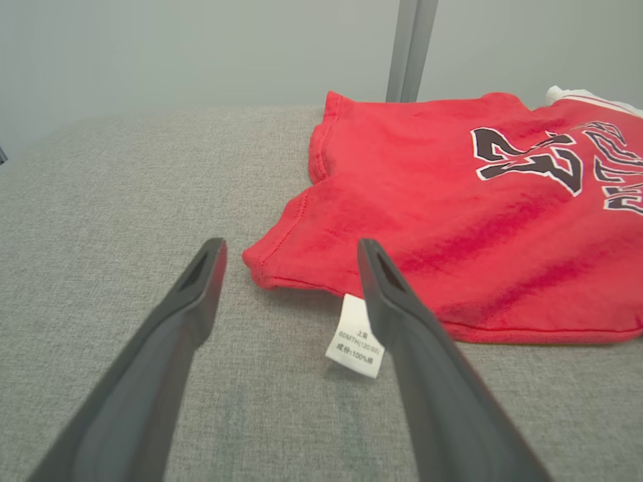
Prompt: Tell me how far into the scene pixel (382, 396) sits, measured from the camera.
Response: around 15.3 cm

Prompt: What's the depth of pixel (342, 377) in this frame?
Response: around 15.7 cm

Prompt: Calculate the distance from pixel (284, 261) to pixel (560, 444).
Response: around 14.1 cm

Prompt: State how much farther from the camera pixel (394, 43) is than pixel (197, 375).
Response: around 49.2 cm

